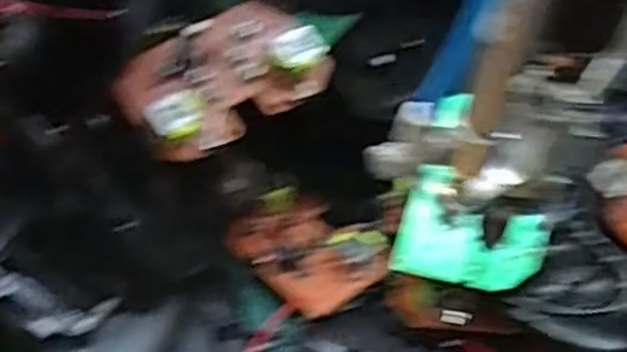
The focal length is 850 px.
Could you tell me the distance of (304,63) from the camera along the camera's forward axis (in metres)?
0.395

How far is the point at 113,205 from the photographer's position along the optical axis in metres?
0.371

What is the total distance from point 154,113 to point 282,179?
0.358 feet

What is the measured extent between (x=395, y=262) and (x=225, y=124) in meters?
0.100

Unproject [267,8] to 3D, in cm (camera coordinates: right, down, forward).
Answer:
(-2.2, -8.0, 40.5)

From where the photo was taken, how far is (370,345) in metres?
0.398

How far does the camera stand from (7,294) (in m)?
0.348

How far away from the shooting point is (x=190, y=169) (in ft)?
1.380

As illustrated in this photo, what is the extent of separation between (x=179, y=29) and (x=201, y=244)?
0.335ft

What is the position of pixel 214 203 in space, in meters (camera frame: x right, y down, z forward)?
(-0.050, 0.014, 0.423)

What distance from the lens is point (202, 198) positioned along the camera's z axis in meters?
0.419

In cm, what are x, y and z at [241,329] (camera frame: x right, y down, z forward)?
(-3.3, 6.9, 38.6)

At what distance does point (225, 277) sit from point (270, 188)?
65mm

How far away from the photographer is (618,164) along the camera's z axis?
429 mm

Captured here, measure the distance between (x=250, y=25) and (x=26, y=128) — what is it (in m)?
0.118

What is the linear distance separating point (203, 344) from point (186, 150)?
0.289ft

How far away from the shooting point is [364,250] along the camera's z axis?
1.356 feet

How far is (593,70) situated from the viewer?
0.274 m
